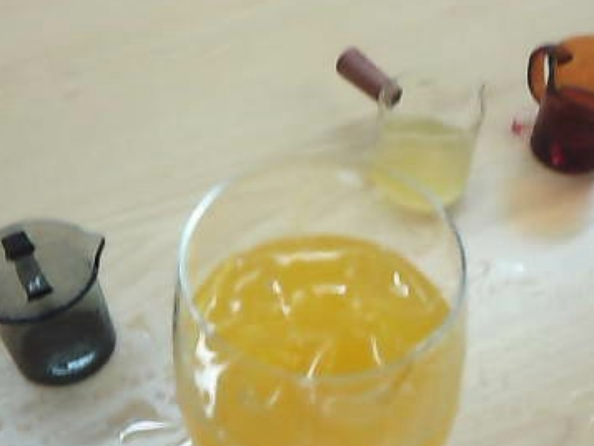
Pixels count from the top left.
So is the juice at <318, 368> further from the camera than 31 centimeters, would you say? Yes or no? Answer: No.
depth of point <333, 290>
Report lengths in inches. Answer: About 8 inches.
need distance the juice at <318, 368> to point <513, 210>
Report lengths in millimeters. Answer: About 296 millimeters.
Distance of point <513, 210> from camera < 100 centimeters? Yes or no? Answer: Yes.
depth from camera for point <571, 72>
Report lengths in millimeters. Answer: About 451 millimeters.
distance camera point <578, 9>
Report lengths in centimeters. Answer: About 59 centimeters.
